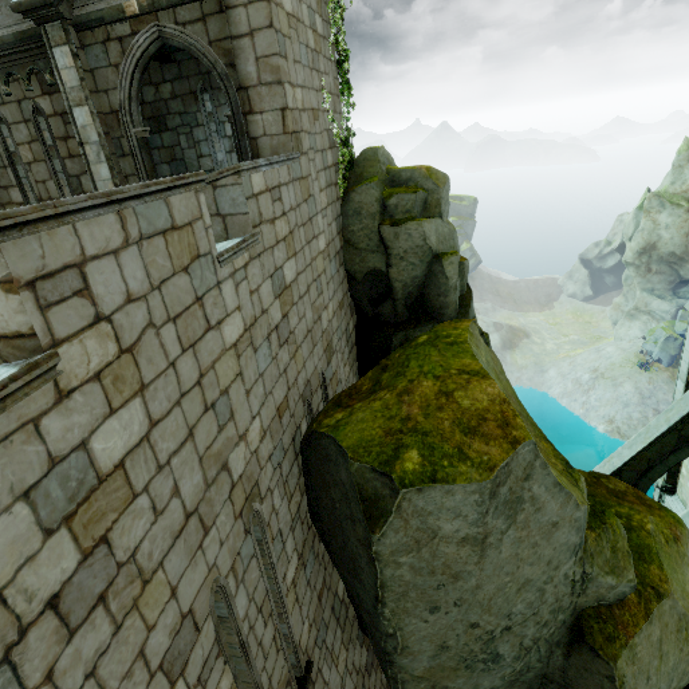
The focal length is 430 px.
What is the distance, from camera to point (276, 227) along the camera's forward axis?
603 cm

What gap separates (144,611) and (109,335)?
2181 mm

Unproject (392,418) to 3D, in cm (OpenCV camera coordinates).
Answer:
(59, 93, 556)

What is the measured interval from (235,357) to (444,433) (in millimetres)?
2580

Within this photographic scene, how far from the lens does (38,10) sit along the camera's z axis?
6.34 m

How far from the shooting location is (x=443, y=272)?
928 cm

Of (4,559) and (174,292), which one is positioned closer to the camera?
(4,559)

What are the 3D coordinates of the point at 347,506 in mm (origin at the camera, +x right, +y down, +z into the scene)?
(28, 2028, 5588)

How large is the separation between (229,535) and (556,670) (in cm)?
580

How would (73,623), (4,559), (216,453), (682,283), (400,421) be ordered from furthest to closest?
1. (682,283)
2. (400,421)
3. (216,453)
4. (73,623)
5. (4,559)

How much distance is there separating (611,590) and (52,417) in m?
7.66

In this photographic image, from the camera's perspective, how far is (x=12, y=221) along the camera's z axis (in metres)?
2.29

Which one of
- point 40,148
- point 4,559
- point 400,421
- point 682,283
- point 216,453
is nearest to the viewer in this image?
point 4,559

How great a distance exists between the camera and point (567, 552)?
20.2ft

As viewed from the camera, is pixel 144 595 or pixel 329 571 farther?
pixel 329 571

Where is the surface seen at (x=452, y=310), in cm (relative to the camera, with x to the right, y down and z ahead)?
(241, -80, 972)

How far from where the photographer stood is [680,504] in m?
23.6

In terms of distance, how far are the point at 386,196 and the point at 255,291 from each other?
521cm

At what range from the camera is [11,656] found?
241 centimetres

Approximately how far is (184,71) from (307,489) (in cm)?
982

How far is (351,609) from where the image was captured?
9.16 meters

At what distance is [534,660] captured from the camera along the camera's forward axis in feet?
22.1

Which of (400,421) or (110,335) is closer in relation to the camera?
(110,335)
